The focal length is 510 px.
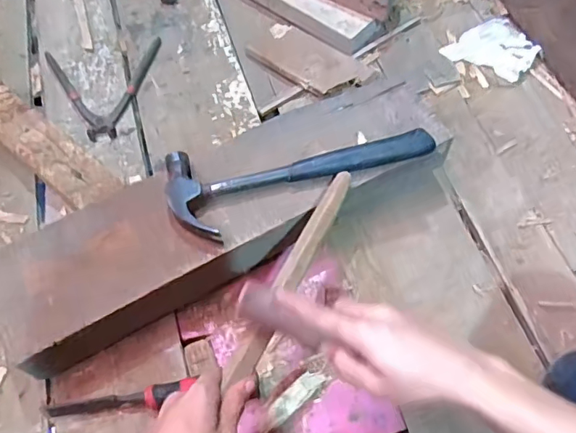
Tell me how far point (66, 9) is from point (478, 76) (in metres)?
0.731

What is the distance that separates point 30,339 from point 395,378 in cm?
38.1

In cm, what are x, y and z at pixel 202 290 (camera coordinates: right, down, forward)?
(-10.9, 9.5, 64.3)

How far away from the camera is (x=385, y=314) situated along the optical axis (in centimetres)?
41.4

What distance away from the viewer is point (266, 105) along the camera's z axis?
0.798 metres

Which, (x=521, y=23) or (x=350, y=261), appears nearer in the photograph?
(x=350, y=261)

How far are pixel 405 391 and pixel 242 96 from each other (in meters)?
0.558

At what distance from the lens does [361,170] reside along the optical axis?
61.0 centimetres

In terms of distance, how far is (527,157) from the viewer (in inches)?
28.76

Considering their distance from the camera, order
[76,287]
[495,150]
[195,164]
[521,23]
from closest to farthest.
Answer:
[76,287]
[195,164]
[495,150]
[521,23]

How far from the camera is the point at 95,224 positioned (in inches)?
23.50

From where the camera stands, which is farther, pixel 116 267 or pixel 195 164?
pixel 195 164

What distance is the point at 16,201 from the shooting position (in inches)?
28.59

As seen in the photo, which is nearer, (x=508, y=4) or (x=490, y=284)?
(x=490, y=284)

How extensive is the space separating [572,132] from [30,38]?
36.23 inches

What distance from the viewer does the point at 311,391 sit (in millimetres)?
564

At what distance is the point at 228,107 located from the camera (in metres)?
0.795

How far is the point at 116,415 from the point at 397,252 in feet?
1.294

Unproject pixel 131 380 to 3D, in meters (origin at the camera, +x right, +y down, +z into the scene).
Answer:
(-0.183, 0.191, 0.591)

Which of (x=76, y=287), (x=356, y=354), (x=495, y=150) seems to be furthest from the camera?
(x=495, y=150)

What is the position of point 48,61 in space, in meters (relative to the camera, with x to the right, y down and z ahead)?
(-0.405, -0.262, 0.855)

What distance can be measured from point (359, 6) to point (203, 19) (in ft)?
0.925

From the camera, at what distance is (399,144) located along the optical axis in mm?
609
